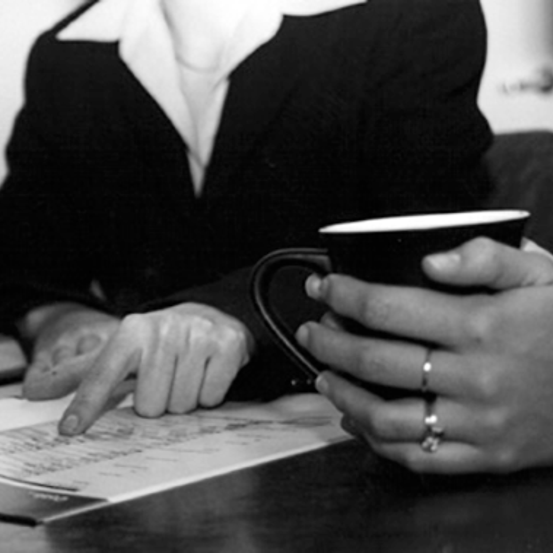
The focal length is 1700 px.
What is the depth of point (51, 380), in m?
1.08
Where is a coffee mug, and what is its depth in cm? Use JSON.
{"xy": [377, 257], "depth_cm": 73.7}
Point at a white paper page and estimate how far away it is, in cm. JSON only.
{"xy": [146, 447], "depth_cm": 85.4}
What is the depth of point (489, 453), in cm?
75.6
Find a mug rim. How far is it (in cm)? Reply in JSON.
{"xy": [425, 222], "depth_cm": 81.6}
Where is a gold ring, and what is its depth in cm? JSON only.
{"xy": [431, 426], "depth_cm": 75.1}
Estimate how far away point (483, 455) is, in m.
0.76
